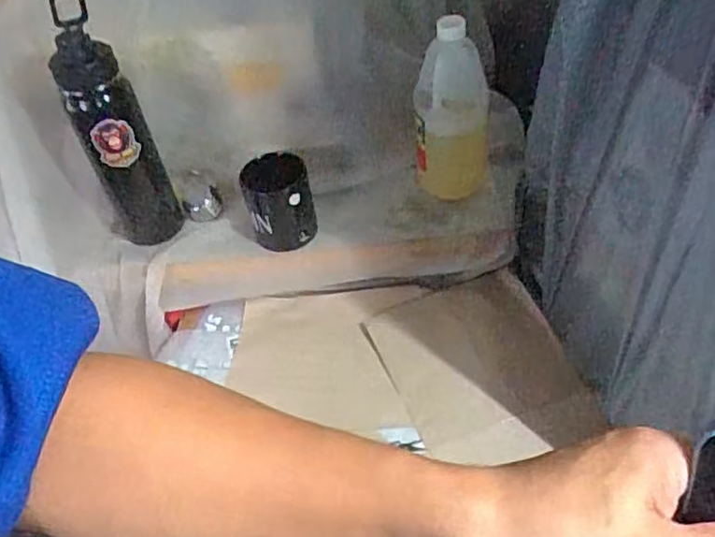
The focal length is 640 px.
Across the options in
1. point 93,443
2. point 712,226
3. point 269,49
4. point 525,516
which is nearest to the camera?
point 525,516

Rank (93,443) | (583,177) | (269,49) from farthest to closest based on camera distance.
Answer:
1. (269,49)
2. (583,177)
3. (93,443)

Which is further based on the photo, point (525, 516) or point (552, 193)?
point (552, 193)

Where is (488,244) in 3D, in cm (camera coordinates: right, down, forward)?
(16.3, -3.0, 79.4)

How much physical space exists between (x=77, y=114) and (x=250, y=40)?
0.759 ft

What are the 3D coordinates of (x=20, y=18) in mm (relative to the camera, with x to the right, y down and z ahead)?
(-412, -306, 778)

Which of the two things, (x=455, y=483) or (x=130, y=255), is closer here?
(x=455, y=483)

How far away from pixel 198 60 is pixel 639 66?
0.594 metres

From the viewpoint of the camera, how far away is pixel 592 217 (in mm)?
646

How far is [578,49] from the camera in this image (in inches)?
22.28

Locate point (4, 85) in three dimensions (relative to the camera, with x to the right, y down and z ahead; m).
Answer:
(-0.460, -0.238, 0.828)

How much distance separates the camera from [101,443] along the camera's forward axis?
279 mm

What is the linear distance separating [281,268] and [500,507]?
60.5cm

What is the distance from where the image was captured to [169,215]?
0.863 meters

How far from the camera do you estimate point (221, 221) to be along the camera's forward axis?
863 mm

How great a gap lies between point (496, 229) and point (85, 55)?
0.515 meters

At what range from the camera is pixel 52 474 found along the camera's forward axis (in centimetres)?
28.1

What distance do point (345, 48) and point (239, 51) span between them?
0.143 m

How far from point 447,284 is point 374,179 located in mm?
182

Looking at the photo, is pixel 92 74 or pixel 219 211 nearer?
pixel 92 74

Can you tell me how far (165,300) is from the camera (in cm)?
84.4

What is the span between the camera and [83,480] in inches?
10.97

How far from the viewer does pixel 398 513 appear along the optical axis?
0.863 feet
